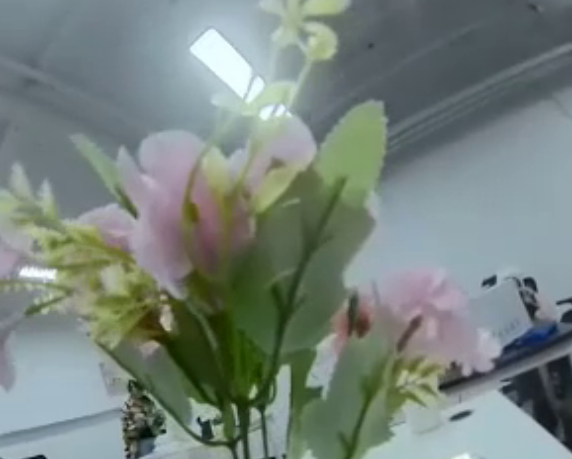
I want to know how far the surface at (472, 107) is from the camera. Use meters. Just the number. 3.101
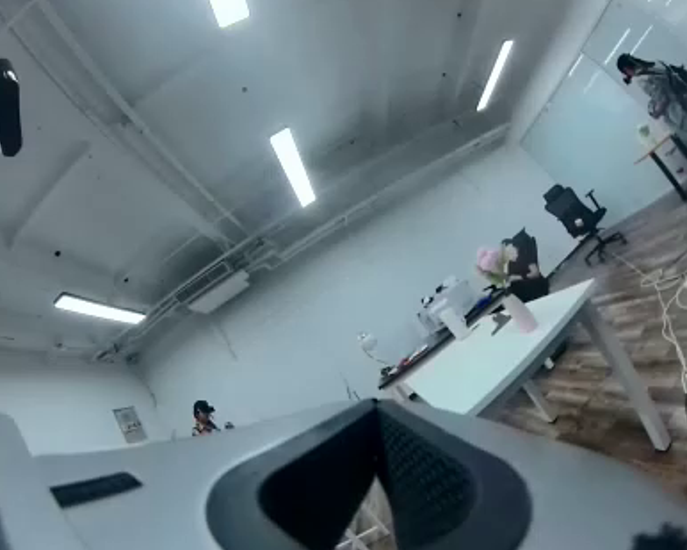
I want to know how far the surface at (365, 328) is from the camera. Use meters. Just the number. 4.007
